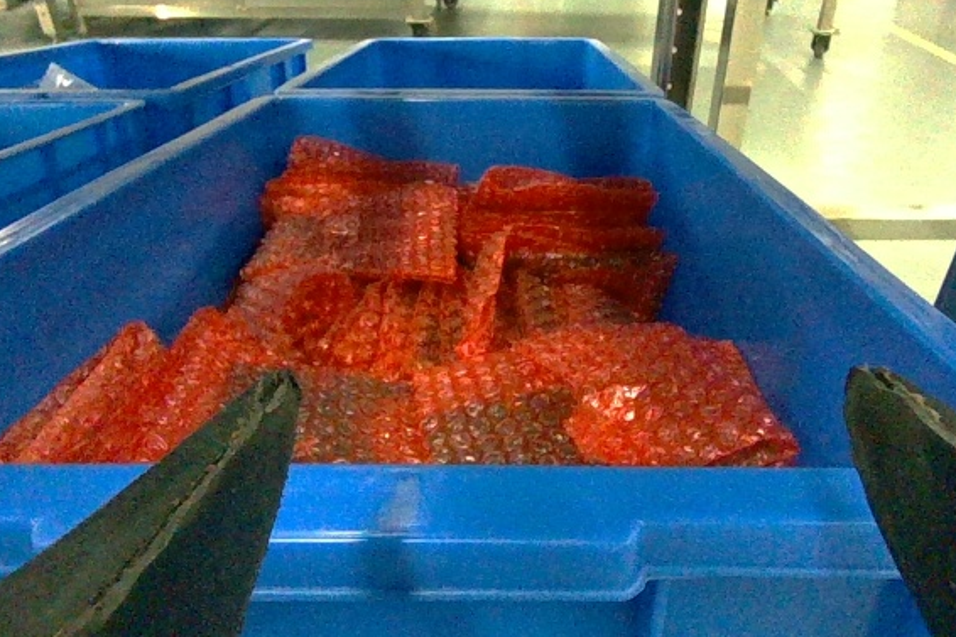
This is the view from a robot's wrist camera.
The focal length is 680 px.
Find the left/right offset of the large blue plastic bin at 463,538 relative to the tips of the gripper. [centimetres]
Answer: Just about 1.8 cm left.
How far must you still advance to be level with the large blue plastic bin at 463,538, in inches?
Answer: 0.6 in along the approach axis.
